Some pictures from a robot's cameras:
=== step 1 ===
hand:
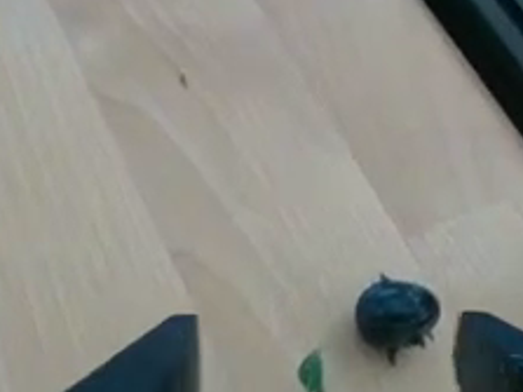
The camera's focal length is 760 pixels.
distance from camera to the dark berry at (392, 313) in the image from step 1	14 centimeters
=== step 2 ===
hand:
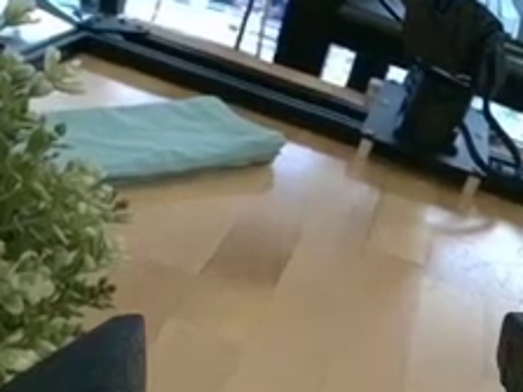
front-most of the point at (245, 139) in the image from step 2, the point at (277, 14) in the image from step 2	The point at (245, 139) in the image from step 2
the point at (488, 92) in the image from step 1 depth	19 centimeters
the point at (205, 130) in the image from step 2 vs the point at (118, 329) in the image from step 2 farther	The point at (205, 130) in the image from step 2
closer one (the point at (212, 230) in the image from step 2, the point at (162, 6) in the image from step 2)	The point at (212, 230) in the image from step 2
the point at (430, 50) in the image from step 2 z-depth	70 centimeters
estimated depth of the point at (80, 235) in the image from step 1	14 centimeters
